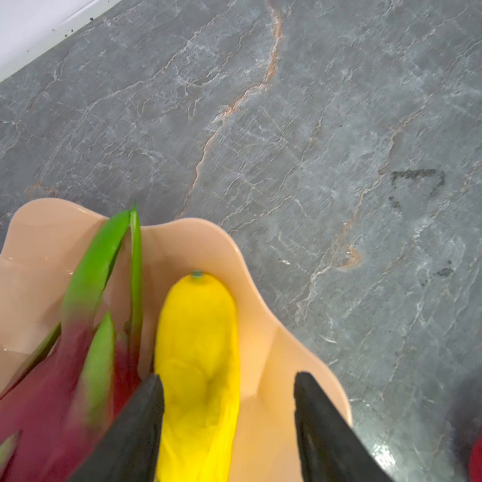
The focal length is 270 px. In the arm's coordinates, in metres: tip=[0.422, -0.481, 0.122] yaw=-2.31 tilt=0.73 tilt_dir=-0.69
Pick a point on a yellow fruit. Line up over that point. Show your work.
Yellow fruit: at (197, 338)
Going straight down, the gripper lands at: (222, 373)
Offset right in the image ~ -0.011 m
Offset up in the image ~ 0.015 m
Image right, in the arm's axes = (cos(yaw), sin(yaw)) = (cos(-2.31), sin(-2.31)) = (-0.674, -0.739)
Image up, in the arm's axes = (-sin(yaw), cos(yaw)) = (0.739, -0.674)
Move = offset right * image right + offset up * image up = -0.011 * (-0.674, -0.739) + 0.015 * (0.739, -0.674) = (0.018, -0.002) m
Target = tip + move = (0.422, -0.481) + (0.018, -0.002) = (0.440, -0.483) m
Length of the move = sqrt(0.018**2 + (-0.002)**2) = 0.018 m
Lined up before moving (within 0.02 m)? 0.018 < 0.02, so yes
